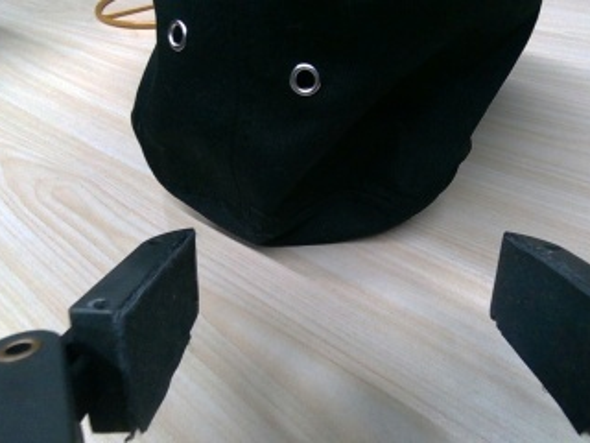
### hey which is further back, the hat at (330, 120) or pixel (220, 296)
Of the hat at (330, 120) and pixel (220, 296), the one with the larger depth is pixel (220, 296).

### Can you tell me which is farther away, pixel (260, 346) or pixel (58, 270)?
Comparing pixel (260, 346) with pixel (58, 270), the object at greater depth is pixel (58, 270).

### From the camera's viewpoint, is pixel (131, 54) closer in than pixel (587, 355)? Reply YES or NO.
NO

### Please compare pixel (572, 397) and pixel (172, 163) and say which is nearer to the camera.
In the comparison between pixel (572, 397) and pixel (172, 163), the closer to the camera is pixel (572, 397).

### How far is it from pixel (131, 54) over to the hat at (330, 120)?
The real-world distance between pixel (131, 54) and the hat at (330, 120) is approximately 28 cm.

### How far is it from pixel (260, 346) over to pixel (587, 355)?
Pixel (260, 346) and pixel (587, 355) sit about 10 cm from each other.

